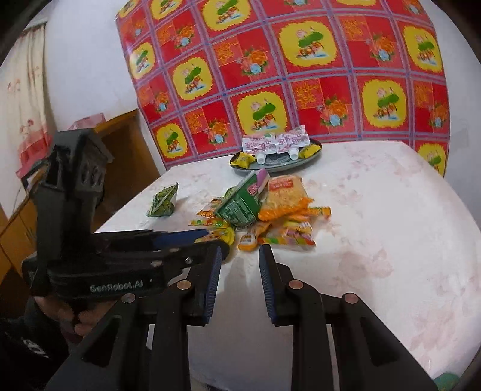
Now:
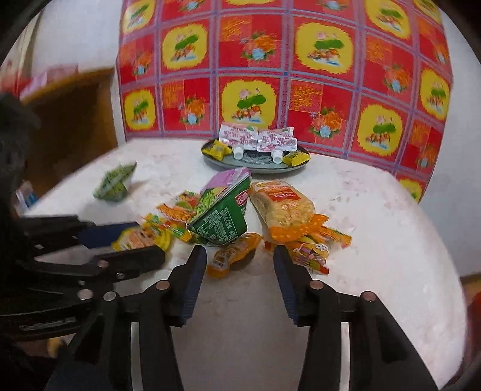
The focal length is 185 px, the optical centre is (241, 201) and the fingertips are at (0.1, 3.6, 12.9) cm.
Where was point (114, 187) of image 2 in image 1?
[163, 204]
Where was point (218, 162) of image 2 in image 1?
[244, 170]
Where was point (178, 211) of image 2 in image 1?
[212, 212]
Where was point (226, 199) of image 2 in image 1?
[240, 191]
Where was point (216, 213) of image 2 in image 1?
[234, 202]
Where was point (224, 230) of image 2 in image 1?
[243, 215]
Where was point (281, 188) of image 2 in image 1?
[286, 180]
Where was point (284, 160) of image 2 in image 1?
[299, 155]
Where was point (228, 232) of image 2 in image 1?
[246, 216]
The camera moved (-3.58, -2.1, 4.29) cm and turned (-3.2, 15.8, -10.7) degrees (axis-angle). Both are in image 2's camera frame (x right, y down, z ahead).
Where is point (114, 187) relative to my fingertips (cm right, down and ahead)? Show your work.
In image 1: (163, 204)
Lens distortion: too large to triangulate
Estimated depth: about 17.7 cm
Right of the camera: about -14.7 cm
Down from the camera: about -1.6 cm
Offset = (right, down, depth) - fingertips = (-14.7, -1.6, 17.7) - (0.1, 3.6, 12.9) = (-14.8, -5.2, 4.8) cm
Between the fingers? no
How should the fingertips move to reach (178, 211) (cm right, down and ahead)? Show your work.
In image 1: (212, 212)
Lens distortion: too large to triangulate
Estimated depth: about 15.0 cm
Right of the camera: about -5.3 cm
Down from the camera: about 0.9 cm
Offset = (right, down, depth) - fingertips = (-5.3, 0.9, 15.0) - (0.1, 3.6, 12.9) = (-5.4, -2.7, 2.1) cm
Between the fingers? no
